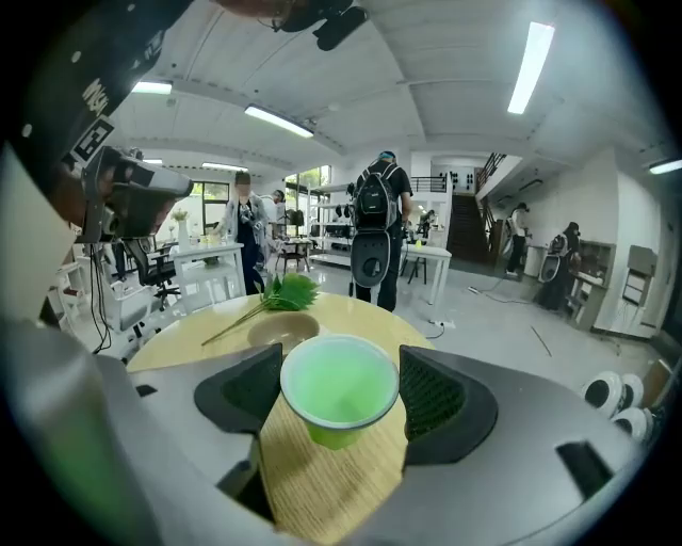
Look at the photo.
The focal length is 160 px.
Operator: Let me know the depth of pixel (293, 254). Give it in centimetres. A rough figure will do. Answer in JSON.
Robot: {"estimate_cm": 304}
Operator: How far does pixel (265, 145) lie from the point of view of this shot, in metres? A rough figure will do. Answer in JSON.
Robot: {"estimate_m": 3.13}
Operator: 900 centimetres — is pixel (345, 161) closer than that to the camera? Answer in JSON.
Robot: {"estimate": true}
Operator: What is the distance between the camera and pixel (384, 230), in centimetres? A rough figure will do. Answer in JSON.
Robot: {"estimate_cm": 113}
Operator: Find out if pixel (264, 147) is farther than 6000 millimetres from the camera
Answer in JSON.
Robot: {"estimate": false}
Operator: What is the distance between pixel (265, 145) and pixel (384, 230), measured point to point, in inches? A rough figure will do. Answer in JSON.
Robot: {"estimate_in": 157}
